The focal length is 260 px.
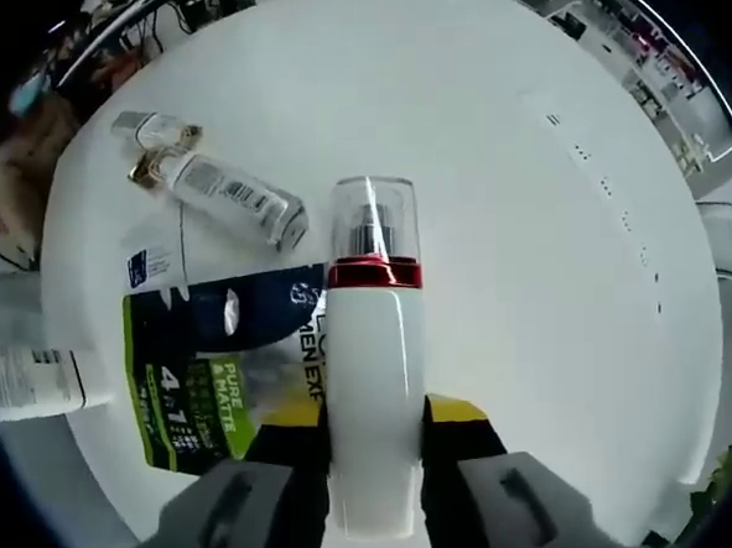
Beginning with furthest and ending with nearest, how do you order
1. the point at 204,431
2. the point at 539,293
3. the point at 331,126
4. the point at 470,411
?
the point at 331,126, the point at 539,293, the point at 204,431, the point at 470,411

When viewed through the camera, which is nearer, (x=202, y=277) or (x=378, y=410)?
(x=378, y=410)

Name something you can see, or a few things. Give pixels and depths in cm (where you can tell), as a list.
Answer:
- white bottle [373,396]: 8.8 cm
- long clear tube [221,194]
- white table [539,209]: 14.7 cm

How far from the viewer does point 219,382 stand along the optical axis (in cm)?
11.4

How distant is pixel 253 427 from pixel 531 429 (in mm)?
163

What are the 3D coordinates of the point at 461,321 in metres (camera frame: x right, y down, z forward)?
(0.050, 0.025, 0.129)

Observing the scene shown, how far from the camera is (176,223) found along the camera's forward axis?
0.447 feet

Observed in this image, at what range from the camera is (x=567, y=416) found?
11.6 centimetres

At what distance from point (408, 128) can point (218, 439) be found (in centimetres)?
22.6

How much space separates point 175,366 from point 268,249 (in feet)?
0.296

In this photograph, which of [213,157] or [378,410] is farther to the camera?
[213,157]

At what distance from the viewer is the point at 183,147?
142 millimetres

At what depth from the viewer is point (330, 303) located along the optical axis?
10.3 cm

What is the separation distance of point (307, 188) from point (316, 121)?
0.057m

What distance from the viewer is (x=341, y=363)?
9.5cm

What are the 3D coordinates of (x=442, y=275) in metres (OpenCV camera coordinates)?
(0.041, 0.001, 0.134)

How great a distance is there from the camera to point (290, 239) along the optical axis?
0.126 m

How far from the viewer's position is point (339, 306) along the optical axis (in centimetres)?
9.9
